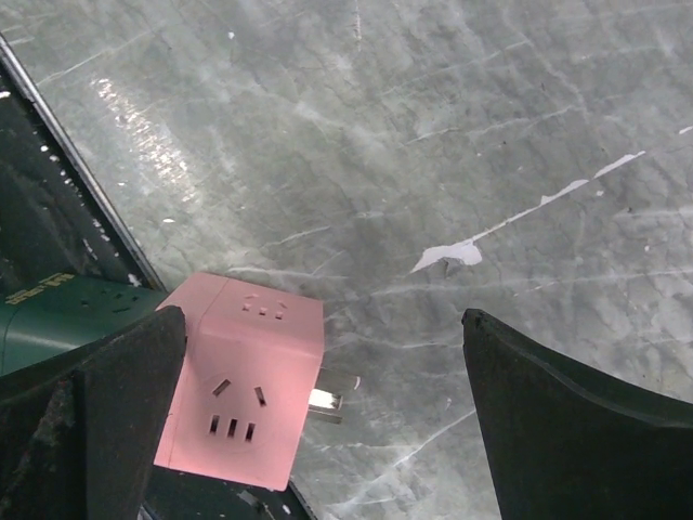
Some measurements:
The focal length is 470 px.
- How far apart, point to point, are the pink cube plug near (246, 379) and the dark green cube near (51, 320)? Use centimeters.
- 7 centimeters
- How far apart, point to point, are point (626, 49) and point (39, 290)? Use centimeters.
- 26 centimeters
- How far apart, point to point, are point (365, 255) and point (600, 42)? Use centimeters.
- 13 centimeters
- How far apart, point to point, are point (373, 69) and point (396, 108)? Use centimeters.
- 2 centimeters
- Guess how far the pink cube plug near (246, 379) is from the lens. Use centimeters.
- 16 centimeters
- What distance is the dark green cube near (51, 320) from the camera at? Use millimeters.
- 159 millimeters
